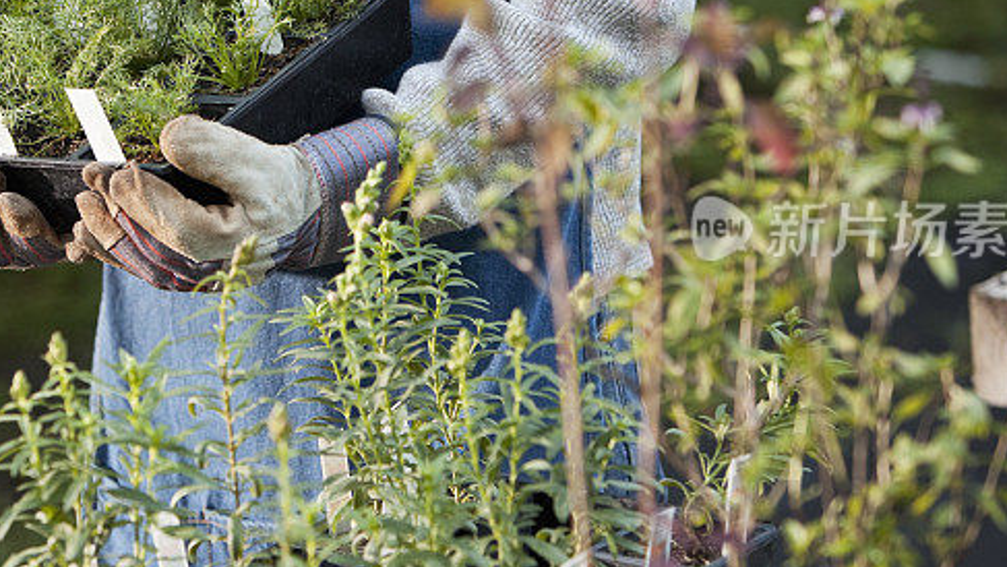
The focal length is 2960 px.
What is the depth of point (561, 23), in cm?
210.2
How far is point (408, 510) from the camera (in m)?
1.848
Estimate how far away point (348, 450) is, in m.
1.942
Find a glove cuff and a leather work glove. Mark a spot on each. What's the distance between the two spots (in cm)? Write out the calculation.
Glove cuff: at (338, 185), depth ≈ 205.4 cm
Leather work glove: at (255, 203), depth ≈ 198.9 cm
Difference across the image ≈ 5.8 cm
Depth difference = 205.4 - 198.9 = 6.5 cm
Distance = sqrt(difference across the image^2 + depth difference^2) = sqrt(5.8^2 + 6.5^2) = 8.7 cm
